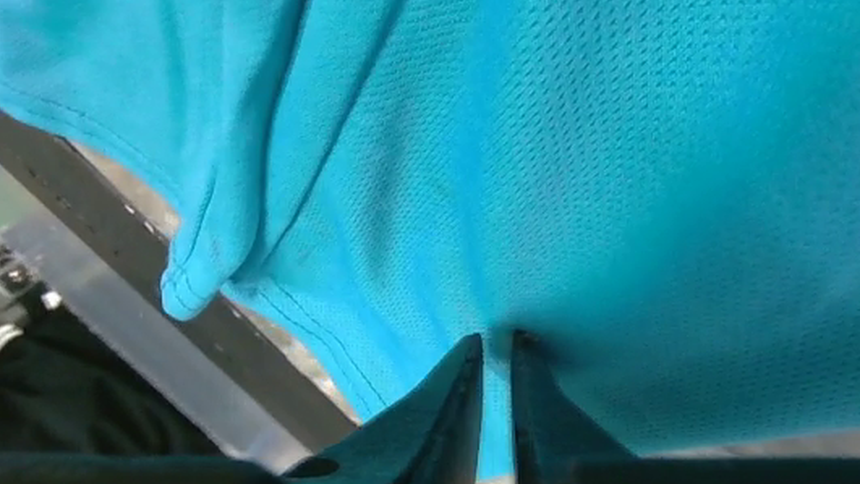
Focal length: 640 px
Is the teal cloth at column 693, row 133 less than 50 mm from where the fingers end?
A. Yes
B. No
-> B. No
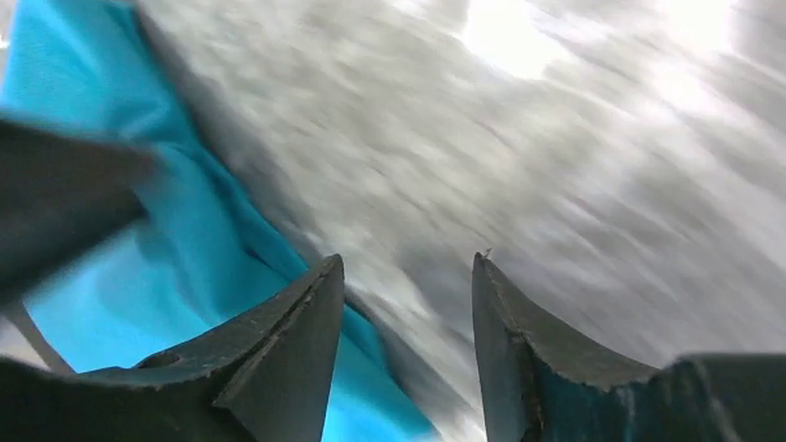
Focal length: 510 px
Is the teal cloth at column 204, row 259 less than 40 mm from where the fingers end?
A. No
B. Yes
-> A. No
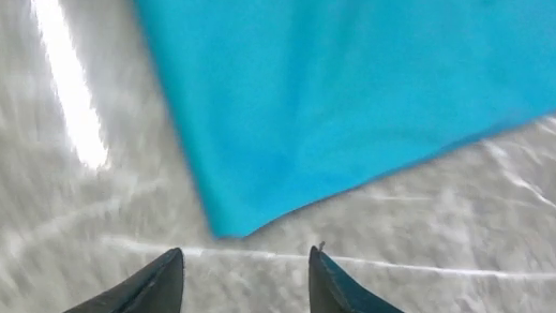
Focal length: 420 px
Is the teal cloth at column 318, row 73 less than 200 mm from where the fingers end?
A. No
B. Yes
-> B. Yes
